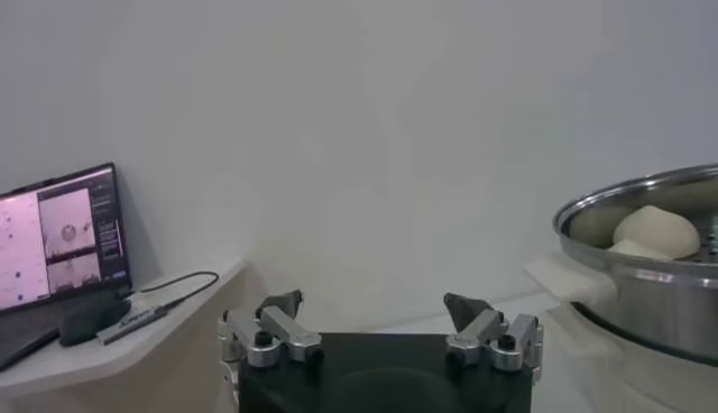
- Tell me the distance from the viewpoint to the surface at (340,319). (Unit: centimeters) Roughly is fine.
= 73
- What is the distance between the camera and the surface at (530,173) in centimeters? Roughly is fine.
= 65
- Out of the surface at (693,244) and the surface at (167,76), which is closer in?
= surface at (693,244)
- Check: the surface at (56,167) nearer than 40 cm to camera?
= no
